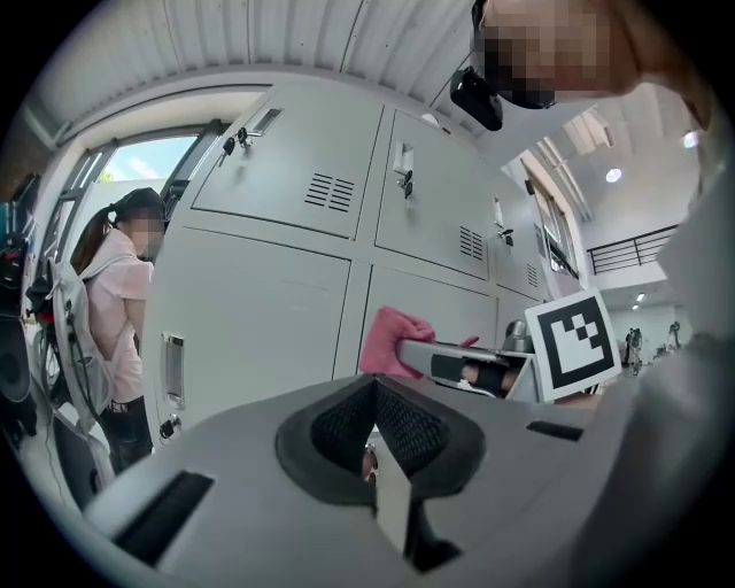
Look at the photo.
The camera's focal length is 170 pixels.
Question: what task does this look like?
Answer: wiping down the lockers

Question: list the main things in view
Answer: lockers, keys, pink cloth, grippers, square marker, two people, windows

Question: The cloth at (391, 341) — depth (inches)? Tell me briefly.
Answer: It's about 7.1 in away.

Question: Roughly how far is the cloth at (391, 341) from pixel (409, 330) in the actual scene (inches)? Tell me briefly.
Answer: 0.9 in or so.

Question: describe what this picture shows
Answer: A fisheye view over a gripper shows grey metal lockers with keys in their locks, a second gripper holding a pink cloth against them, one person close to the camera and another standing at the left.

